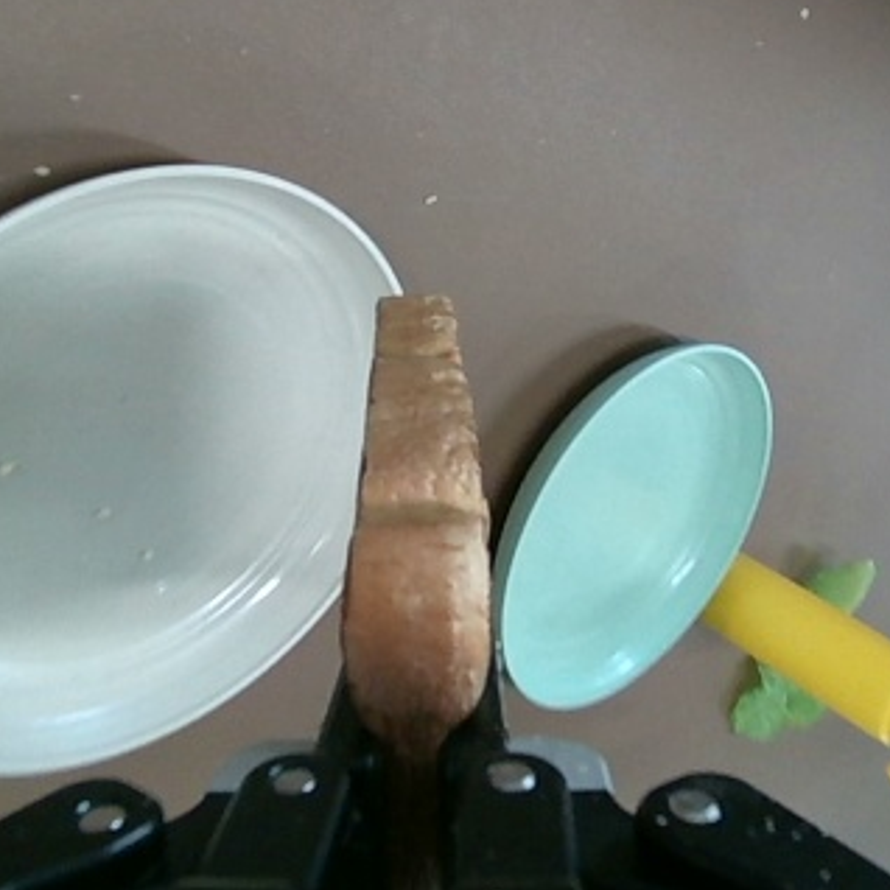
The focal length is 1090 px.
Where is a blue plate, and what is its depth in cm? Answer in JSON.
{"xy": [633, 510], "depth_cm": 56.4}
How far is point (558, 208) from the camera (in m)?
0.448
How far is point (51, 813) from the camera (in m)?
0.109
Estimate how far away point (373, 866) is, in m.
0.131
